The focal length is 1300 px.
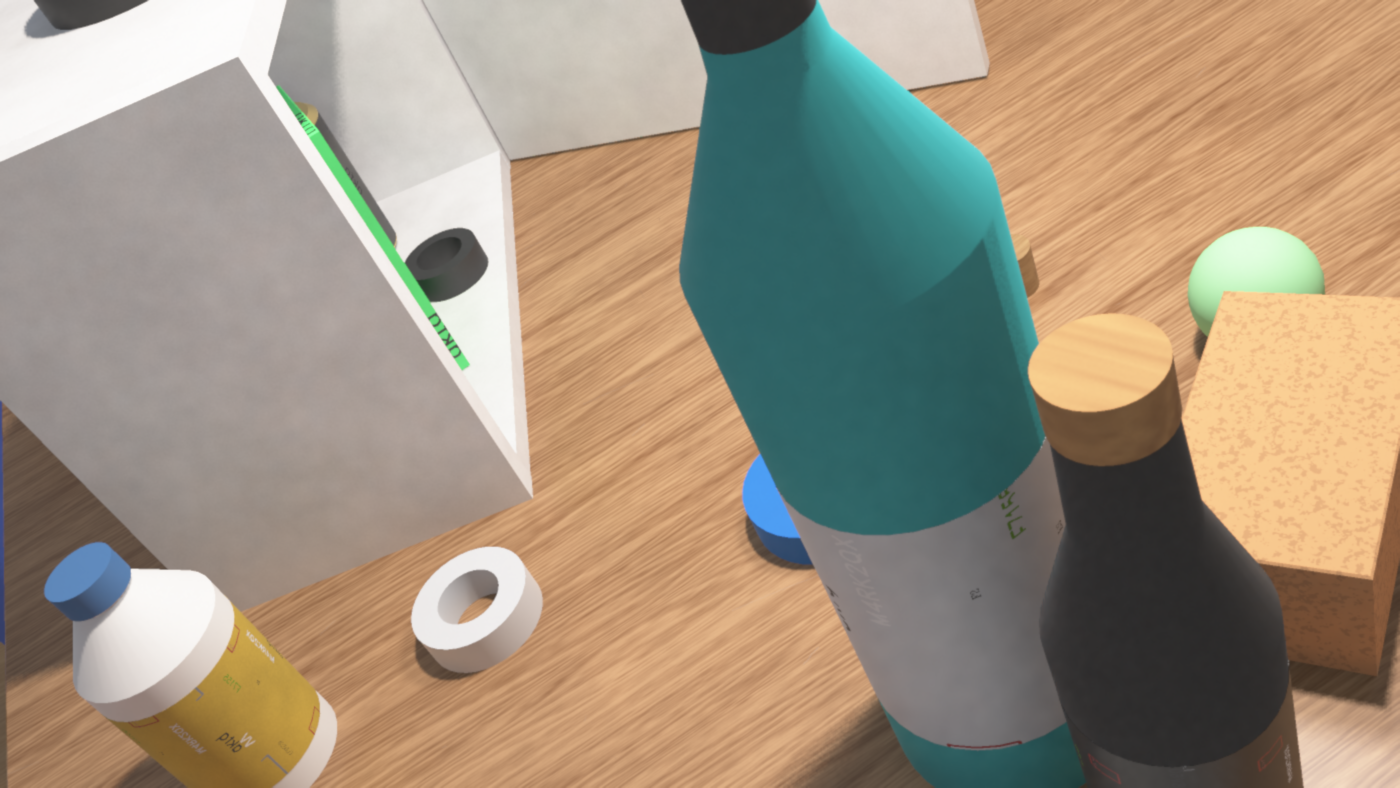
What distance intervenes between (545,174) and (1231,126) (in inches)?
17.97

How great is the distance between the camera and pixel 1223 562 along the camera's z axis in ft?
1.012

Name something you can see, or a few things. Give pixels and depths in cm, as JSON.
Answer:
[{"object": "box", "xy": [1307, 459], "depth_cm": 45.5}]

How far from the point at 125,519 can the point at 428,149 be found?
381mm

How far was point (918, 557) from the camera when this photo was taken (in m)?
0.372

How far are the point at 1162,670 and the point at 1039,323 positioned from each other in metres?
0.343

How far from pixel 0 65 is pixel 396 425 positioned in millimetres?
257

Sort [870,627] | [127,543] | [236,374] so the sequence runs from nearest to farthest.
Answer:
[870,627] < [236,374] < [127,543]

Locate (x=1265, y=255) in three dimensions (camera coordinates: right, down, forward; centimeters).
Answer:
(23.3, -5.7, 53.8)

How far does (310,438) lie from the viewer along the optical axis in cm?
63.2

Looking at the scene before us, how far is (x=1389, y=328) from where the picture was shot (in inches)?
19.03

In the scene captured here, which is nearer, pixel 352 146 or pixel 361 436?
pixel 361 436

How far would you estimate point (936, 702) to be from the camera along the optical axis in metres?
0.425

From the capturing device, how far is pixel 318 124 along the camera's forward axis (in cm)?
82.3

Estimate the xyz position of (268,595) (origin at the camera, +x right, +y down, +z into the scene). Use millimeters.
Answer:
(-229, 107, 693)

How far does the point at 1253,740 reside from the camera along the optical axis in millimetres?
329

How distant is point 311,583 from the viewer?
69.2cm

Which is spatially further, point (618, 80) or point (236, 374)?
point (618, 80)
